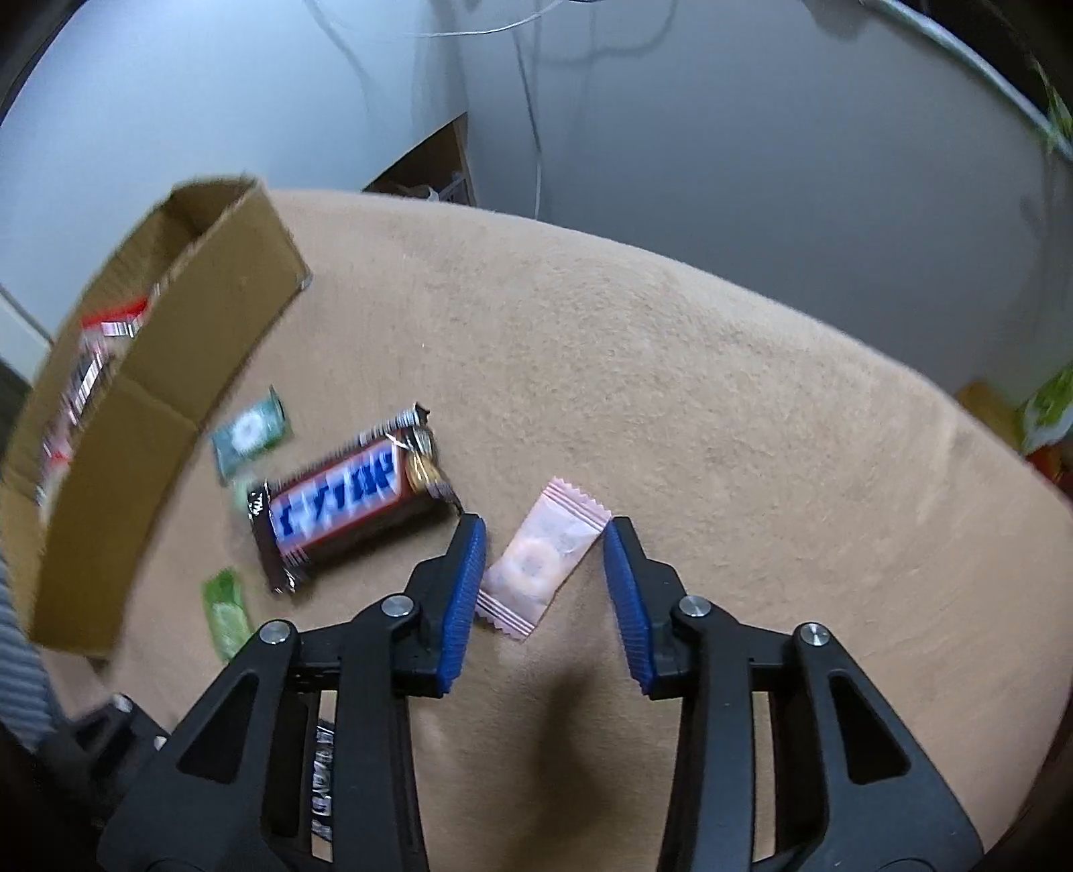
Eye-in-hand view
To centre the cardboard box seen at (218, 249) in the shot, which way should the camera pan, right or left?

left

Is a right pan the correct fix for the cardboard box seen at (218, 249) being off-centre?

no

